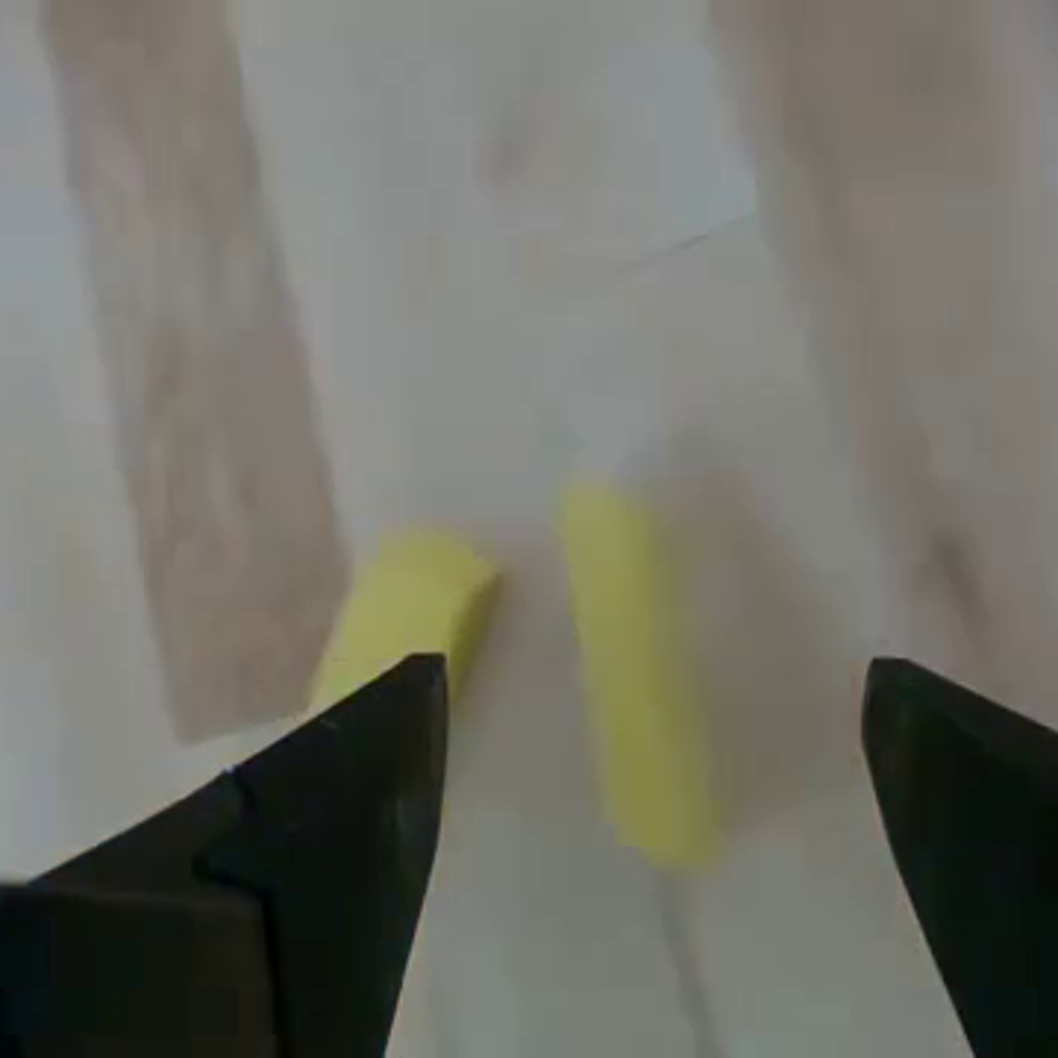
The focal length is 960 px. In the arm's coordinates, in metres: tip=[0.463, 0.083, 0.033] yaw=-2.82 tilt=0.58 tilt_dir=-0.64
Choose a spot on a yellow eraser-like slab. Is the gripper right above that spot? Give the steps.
Yellow eraser-like slab: pixel (621, 577)
Going straight down, the gripper lands at: (727, 678)
Gap right in the image ~ -0.016 m
Gap up in the image ~ 0.015 m
Image right, in the arm's axes = (cos(yaw), sin(yaw)) = (cos(-2.82), sin(-2.82)) = (-0.949, -0.316)
Image up, in the arm's axes = (-sin(yaw), cos(yaw)) = (0.316, -0.949)
Move = gap right * image right + gap up * image up = -0.016 * (-0.949, -0.316) + 0.015 * (0.316, -0.949) = (0.020, -0.009) m
Target = tip + move = (0.463, 0.083) + (0.020, -0.009) = (0.483, 0.074) m
Distance to move = sqrt(0.020**2 + (-0.009)**2) = 0.022 m
Lined up (within 0.02 m)? 0.022 >= 0.02, so no
